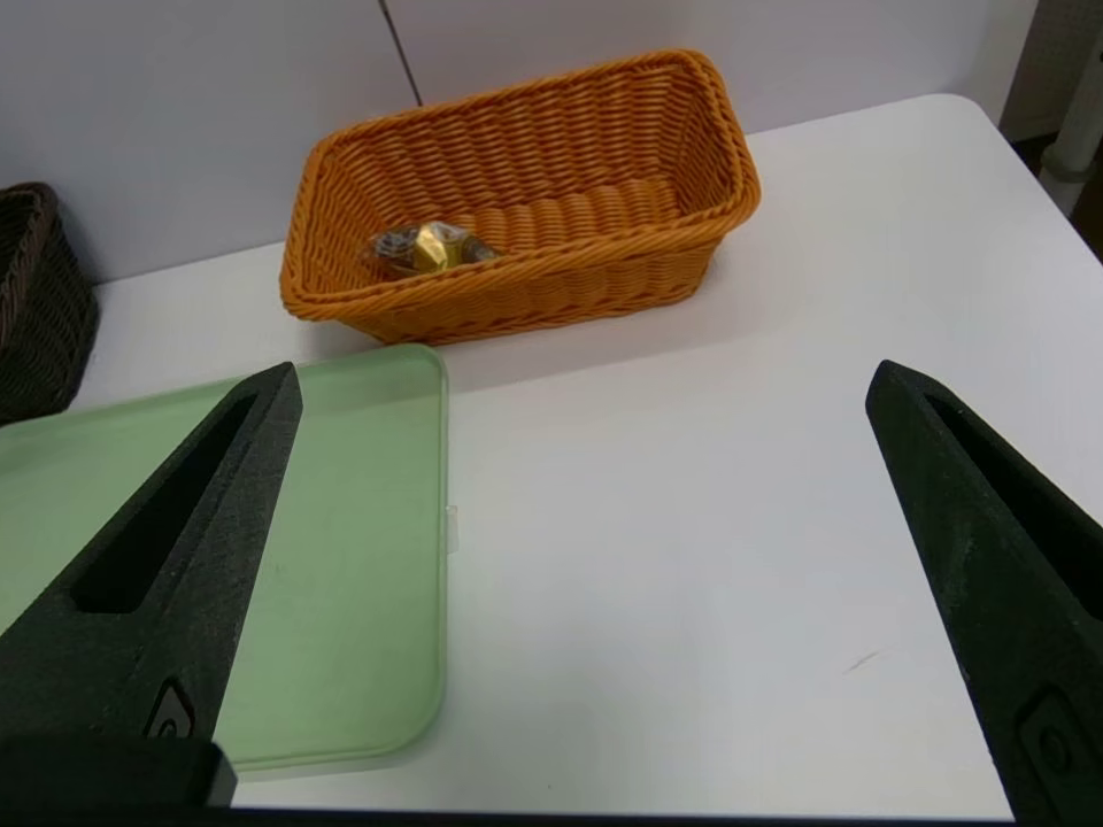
Since the green tray seen at [340, 656] won't move, the orange basket seen at [585, 164] must go to the left in the image to meet it.
Along the image's vertical axis, the green tray seen at [340, 656] is displaced from the orange basket seen at [585, 164] in this direction: down.
The green tray seen at [340, 656] is the target; the vertical direction the shiny gold food packet needs to travel in the image is down.
